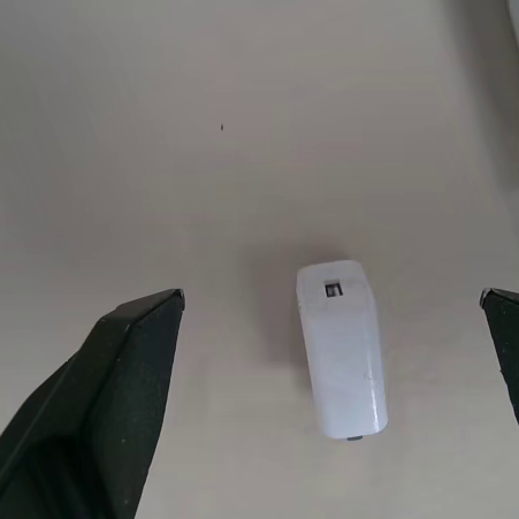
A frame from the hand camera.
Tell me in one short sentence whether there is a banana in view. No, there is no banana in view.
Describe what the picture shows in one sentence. A small white rectangular object with rounded edges and a small dark opening at one end lies on a pale surface between two dark gripper fingers.
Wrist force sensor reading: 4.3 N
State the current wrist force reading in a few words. 4.3 N
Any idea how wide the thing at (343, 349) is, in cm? About 2.2 cm across.
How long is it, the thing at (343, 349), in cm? Roughly 5.7 cm.
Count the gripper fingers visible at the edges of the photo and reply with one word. Two
